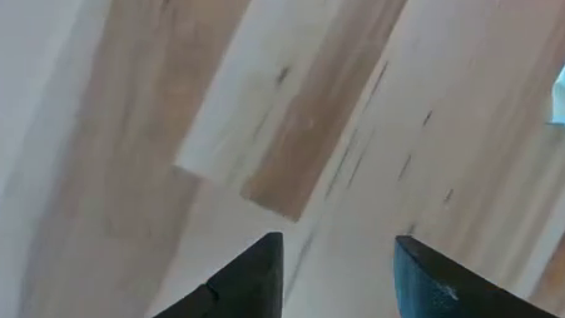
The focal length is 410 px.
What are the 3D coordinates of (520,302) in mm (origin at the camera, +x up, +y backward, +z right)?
(-25, -65, 41)

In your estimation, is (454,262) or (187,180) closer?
(454,262)

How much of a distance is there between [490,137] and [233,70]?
88 mm

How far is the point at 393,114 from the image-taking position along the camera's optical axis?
0.13 m

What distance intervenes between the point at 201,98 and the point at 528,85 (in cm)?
10.8

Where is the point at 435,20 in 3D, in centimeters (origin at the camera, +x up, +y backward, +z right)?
(4.5, -13.1, 5.0)

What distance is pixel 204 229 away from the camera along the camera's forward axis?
5.22 inches

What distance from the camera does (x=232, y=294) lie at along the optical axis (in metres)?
0.07

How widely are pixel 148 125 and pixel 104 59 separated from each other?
24 mm

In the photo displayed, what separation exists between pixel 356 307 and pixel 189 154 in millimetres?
76

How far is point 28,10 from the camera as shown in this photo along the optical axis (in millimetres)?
128

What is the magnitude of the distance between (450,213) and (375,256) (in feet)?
0.10

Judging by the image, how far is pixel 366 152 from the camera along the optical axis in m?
0.13

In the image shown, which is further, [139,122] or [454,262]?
[139,122]

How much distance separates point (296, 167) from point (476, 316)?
79 mm

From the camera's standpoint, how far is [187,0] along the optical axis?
0.13 meters

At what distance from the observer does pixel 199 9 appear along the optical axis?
13.0 cm

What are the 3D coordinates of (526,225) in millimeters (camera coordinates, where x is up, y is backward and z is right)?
(-23, -135, 86)

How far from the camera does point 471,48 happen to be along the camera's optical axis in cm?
13.2

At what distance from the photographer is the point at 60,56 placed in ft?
0.42
